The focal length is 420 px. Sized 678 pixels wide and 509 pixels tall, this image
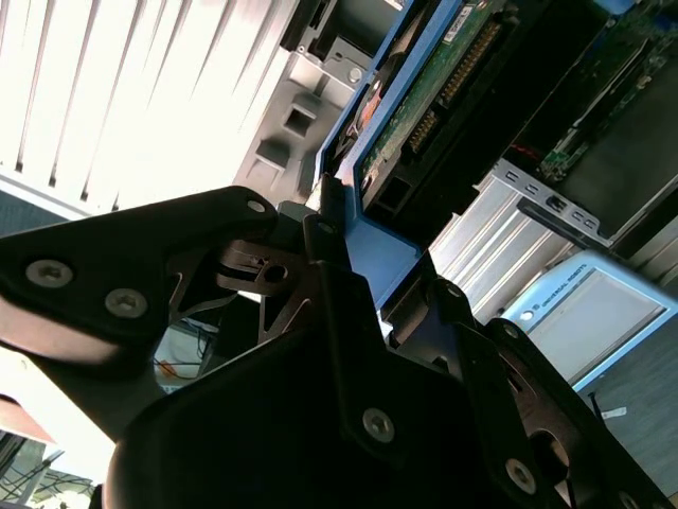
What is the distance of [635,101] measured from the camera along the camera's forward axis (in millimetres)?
456

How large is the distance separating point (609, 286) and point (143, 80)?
648 mm

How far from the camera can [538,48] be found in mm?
107

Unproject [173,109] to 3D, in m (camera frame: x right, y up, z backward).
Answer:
(-0.190, 0.165, -0.482)

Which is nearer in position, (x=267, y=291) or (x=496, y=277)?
(x=267, y=291)

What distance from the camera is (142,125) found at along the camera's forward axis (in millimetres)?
492

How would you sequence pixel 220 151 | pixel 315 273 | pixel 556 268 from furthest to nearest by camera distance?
pixel 556 268
pixel 220 151
pixel 315 273

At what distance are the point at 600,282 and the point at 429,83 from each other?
0.553 metres

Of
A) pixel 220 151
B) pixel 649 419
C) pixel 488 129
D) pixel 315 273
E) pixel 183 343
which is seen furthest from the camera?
pixel 649 419

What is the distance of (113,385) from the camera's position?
0.068 metres

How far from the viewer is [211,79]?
0.464 m

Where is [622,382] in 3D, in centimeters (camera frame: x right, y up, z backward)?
(132.0, -60.3, -192.4)

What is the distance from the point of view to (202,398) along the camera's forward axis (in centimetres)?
6.3

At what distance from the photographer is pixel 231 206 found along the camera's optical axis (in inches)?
4.06

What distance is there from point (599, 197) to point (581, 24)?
1.312 ft

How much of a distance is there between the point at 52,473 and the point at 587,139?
2676 mm

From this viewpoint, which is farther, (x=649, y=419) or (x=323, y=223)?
(x=649, y=419)

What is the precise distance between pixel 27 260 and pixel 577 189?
0.532 meters

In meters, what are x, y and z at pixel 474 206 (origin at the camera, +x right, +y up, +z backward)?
(0.178, 0.060, -0.547)

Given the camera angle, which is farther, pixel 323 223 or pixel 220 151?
pixel 220 151

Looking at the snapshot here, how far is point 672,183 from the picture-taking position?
352 mm

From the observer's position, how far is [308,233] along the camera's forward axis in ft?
0.361
